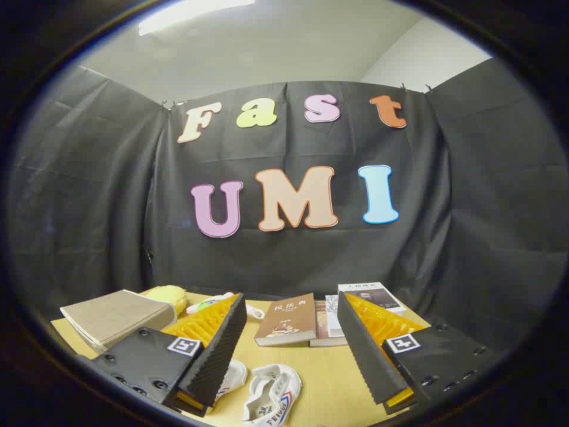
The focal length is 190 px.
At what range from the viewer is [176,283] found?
3.187 ft

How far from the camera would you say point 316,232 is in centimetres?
91.4

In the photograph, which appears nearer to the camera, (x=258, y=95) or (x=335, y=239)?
(x=335, y=239)

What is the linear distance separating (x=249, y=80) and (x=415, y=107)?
47.02 inches

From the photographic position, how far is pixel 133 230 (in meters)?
0.897

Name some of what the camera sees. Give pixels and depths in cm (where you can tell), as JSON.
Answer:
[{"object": "brown book", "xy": [286, 320], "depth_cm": 47.3}, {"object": "table", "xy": [326, 379]}]

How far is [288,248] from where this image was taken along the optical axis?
92.5 centimetres

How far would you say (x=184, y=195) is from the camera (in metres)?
1.043

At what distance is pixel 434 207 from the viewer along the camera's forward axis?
2.625ft

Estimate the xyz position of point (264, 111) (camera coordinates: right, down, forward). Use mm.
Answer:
(-134, -735, 1068)

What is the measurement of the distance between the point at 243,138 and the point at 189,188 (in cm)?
46.0

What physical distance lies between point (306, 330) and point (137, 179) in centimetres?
128.4

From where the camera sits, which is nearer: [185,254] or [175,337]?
[175,337]

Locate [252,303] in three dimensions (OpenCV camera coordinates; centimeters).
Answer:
(-13.5, 41.9, 71.1)

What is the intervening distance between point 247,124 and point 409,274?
1.340 meters

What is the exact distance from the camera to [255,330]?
498 mm

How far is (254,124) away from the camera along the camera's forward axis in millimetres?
1060
